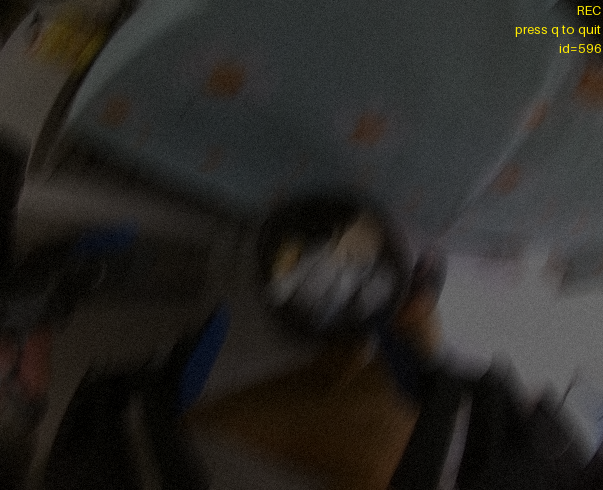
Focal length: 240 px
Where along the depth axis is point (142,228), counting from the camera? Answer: 71.1 cm
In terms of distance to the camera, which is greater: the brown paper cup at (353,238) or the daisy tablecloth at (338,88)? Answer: the brown paper cup
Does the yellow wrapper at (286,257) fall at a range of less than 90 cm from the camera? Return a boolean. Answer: true
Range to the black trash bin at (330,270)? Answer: 41.5 cm
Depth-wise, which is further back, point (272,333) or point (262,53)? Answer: point (272,333)
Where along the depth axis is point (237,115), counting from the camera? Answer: 15.1 cm
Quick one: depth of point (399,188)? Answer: 24.6 cm
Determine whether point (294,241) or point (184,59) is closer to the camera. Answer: point (184,59)
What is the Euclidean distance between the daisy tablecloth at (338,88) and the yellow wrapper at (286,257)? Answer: 34.9 cm
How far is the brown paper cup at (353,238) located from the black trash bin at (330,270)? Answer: 7.4 cm
